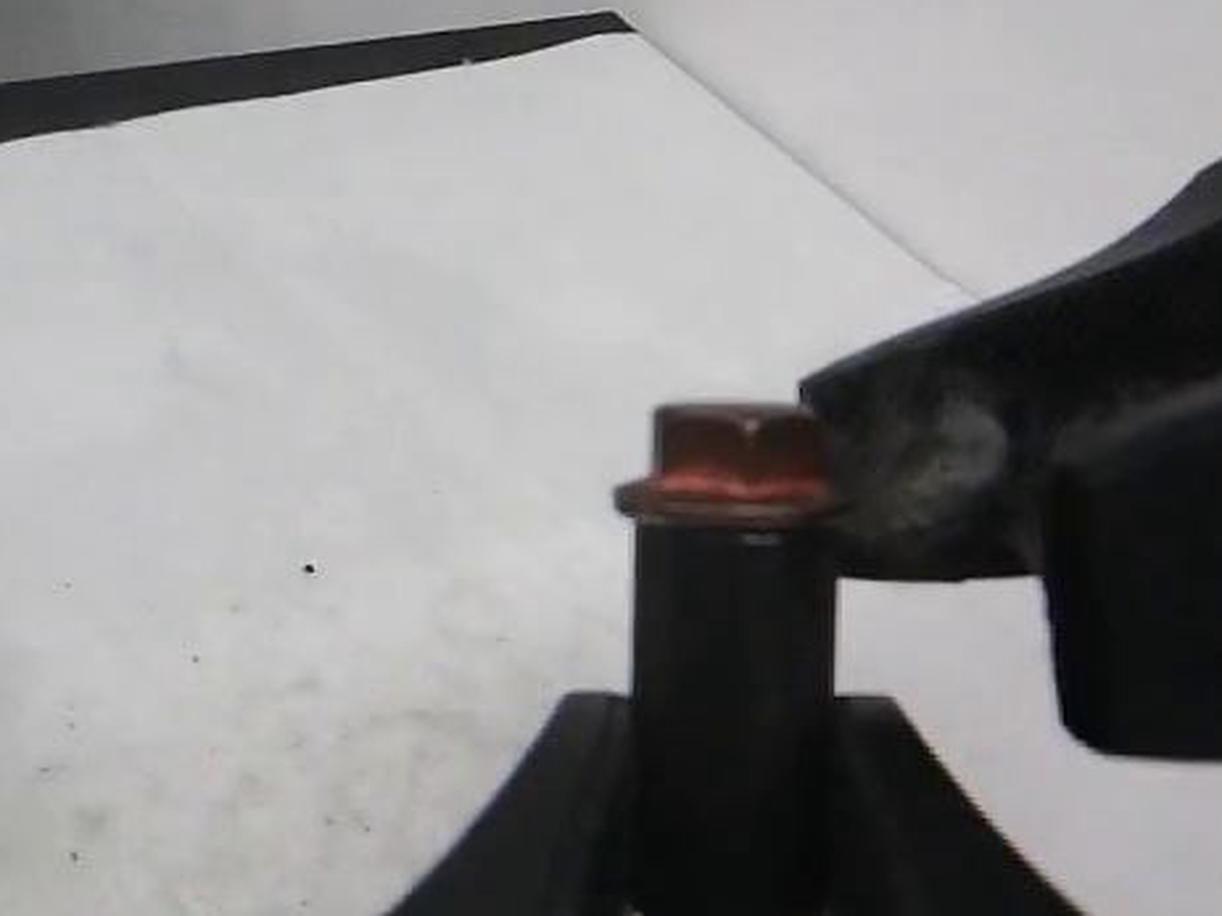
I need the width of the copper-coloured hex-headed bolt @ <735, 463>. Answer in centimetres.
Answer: 1.5
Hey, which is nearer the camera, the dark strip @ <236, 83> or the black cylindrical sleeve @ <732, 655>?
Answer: black cylindrical sleeve
